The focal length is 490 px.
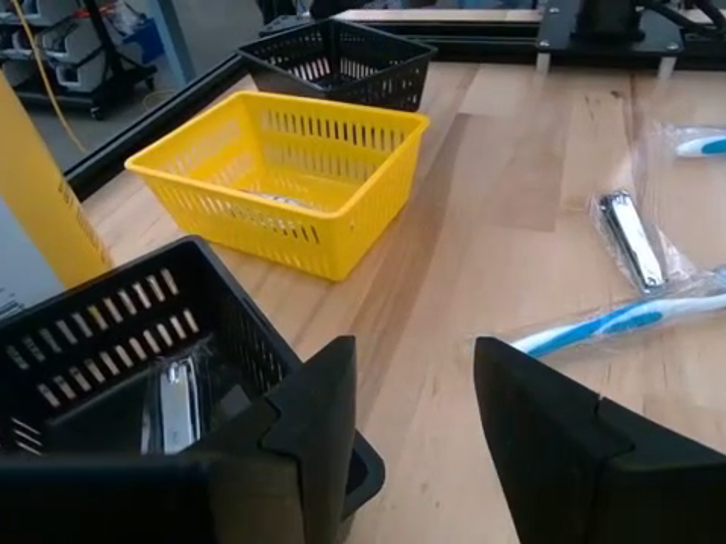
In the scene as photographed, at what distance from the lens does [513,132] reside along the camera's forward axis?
0.385 m

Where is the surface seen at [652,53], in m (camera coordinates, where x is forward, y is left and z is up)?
(0.422, -0.254, 0.191)

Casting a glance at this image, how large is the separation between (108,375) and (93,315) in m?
0.032

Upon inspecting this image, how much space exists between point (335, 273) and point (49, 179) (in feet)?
0.466

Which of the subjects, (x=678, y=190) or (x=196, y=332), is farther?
(x=678, y=190)

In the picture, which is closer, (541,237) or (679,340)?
(679,340)

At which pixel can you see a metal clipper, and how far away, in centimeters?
(631, 240), 27.0 centimeters

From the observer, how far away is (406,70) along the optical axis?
15.19 inches

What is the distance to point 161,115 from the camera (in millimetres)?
439

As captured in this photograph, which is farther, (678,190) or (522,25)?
(522,25)

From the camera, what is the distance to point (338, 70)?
0.501m

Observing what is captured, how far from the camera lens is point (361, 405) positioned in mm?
219

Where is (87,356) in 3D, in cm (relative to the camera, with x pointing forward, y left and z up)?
(22.7, 12.7, -3.9)

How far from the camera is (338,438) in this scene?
0.085 metres

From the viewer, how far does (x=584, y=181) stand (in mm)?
326

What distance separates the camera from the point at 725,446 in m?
0.185

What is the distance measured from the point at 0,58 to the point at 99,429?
3.148m

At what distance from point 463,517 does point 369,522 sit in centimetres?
3.5
